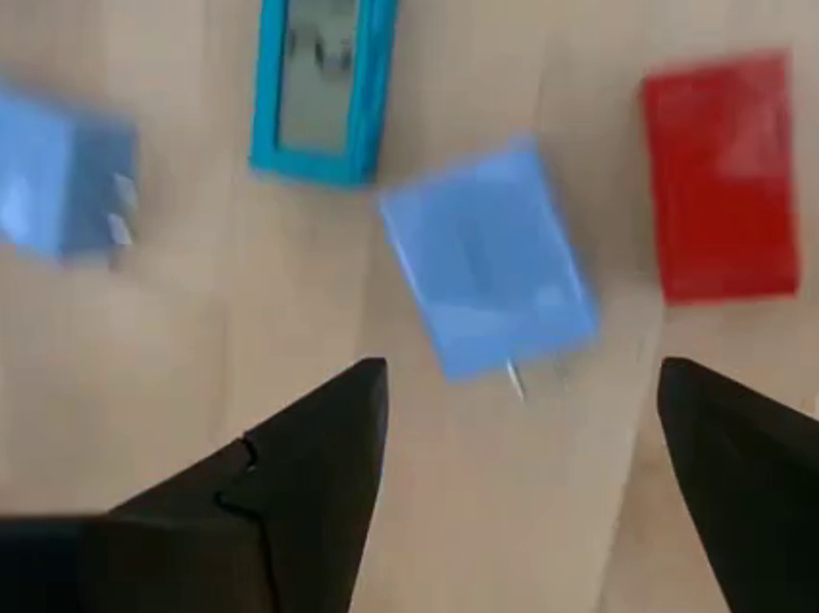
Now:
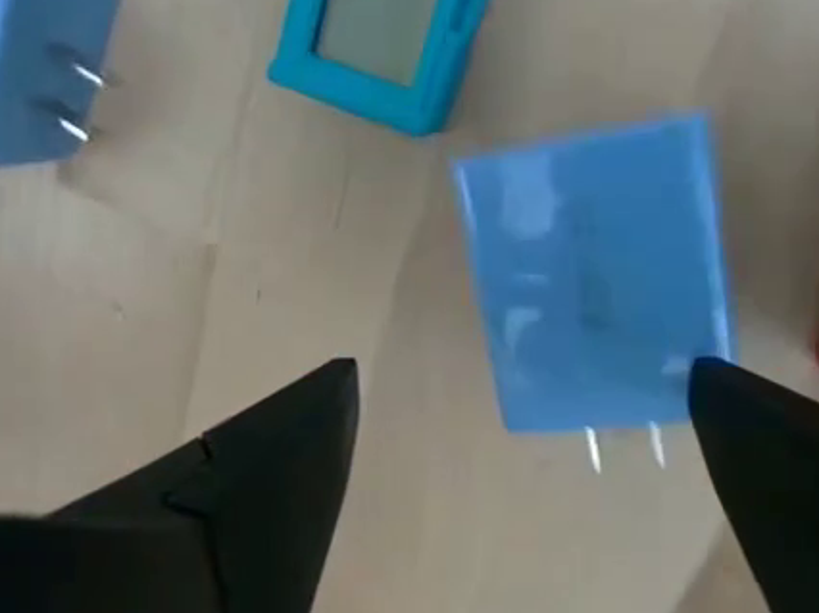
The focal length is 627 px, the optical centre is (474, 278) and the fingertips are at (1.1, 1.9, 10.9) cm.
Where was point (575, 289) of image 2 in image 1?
[470, 271]
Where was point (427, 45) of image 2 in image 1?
[349, 123]
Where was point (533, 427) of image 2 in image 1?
[467, 374]
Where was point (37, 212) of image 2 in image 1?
[96, 299]
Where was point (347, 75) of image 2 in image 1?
[300, 157]
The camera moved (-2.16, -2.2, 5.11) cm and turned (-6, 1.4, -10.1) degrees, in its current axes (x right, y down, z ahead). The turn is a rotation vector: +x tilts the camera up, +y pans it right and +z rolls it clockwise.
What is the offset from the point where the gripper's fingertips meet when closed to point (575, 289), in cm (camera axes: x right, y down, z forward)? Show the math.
In image 1: (470, 271)
Lens distortion: small
Without the rotation = (470, 271) rotated by (6, -1.4, 10.1) degrees = (462, 203)
Disparity in x = 462 - 575 = -113 px
Pixels from centre = 462 - 474 = -12 px
Depth = (focal length × move right - pixels from centre × move ahead) / disparity = (627 × (-2.16) - (-12) × 5.11) / (-113) = (-1354.32 - (-61.32)) / (-113) = -1293 / (-113) = 11.4 cm
Right of the camera = (x - centre x) × depth / focal length = (575 - 474) × 11.4 / 627 = 1.8 cm
Down from the camera = (y - centre y) × depth / focal length = (289 - 278) × 11.4 / 627 = 0.2 cm
Offset = (right, down, depth) - fingertips = (1.8, 0.2, 11.4) - (1.1, 1.9, 10.9) = (0.7, -1.7, 0.5) cm
Is that point where the fingertips would close? maybe
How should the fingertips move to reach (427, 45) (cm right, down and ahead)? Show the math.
In image 1: (349, 123)
Lens distortion: small
Without the rotation = (349, 123) rotated by (6, -1.4, 10.1) degrees = (365, 29)
Disparity in x = 365 - 427 = -62 px
Pixels from centre = 365 - 474 = -109 px
Depth = (focal length × move right - pixels from centre × move ahead) / disparity = (627 × (-2.16) - (-109) × 5.11) / (-62) = (-1354.32 - (-556.99)) / (-62) = -797.33 / (-62) = 12.9 cm
Right of the camera = (x - centre x) × depth / focal length = (427 - 474) × 12.9 / 627 = -1.0 cm
Down from the camera = (y - centre y) × depth / focal length = (45 - 278) × 12.9 / 627 = -4.8 cm
Offset = (right, down, depth) - fingertips = (-1.0, -4.8, 12.9) - (1.1, 1.9, 10.9) = (-2.1, -6.7, 2.0) cm
Is that point where the fingertips would close? no
